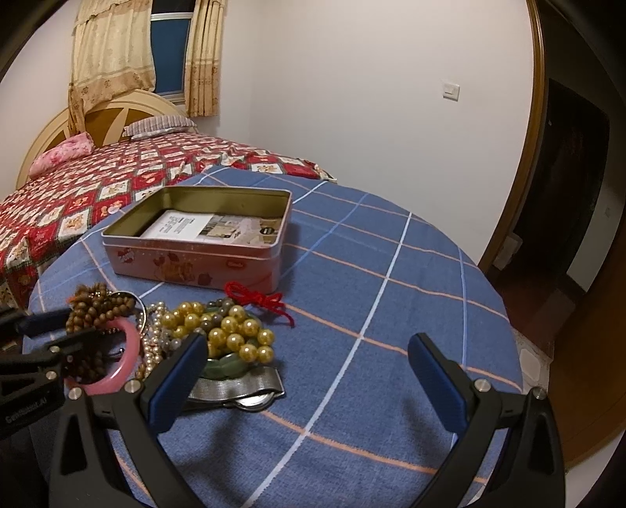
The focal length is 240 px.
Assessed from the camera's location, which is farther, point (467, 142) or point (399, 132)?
point (399, 132)

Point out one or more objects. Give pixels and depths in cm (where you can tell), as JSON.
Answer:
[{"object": "yellow beads", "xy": [235, 336], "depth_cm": 13.5}, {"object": "red cord", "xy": [258, 301]}]

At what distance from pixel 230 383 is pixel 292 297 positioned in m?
0.10

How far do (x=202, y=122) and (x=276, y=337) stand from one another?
2556 millimetres

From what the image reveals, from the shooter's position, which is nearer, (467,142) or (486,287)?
(486,287)

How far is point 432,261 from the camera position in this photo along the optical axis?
0.28 m

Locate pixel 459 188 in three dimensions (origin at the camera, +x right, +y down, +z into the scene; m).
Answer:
(0.817, -0.414, 1.034)

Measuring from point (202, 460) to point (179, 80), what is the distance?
8.801ft

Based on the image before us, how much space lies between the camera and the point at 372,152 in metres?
1.37

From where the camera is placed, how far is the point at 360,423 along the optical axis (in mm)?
123

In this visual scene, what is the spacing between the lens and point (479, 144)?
848mm

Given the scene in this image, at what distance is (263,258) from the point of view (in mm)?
193

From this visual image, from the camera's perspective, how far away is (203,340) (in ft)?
0.32

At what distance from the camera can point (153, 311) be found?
179mm

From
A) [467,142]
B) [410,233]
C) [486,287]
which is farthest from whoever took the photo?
[467,142]

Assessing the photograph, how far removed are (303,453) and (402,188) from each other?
146.5 centimetres

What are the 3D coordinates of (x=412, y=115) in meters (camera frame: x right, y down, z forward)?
(0.610, -0.854, 1.061)

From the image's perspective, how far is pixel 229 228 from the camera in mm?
305
